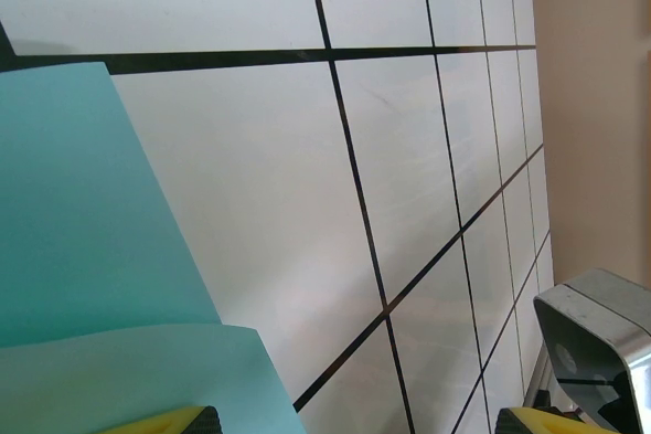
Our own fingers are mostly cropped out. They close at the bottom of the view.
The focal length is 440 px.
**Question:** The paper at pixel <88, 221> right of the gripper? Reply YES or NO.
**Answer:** NO

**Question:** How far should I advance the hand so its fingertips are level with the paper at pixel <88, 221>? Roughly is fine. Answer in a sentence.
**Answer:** The along-axis distance from the fingertips to the paper at pixel <88, 221> works out to 1 cm.

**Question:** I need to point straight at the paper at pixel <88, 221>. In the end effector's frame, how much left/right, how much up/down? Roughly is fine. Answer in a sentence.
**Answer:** Move the gripper 5 cm to the left and 4 cm up.

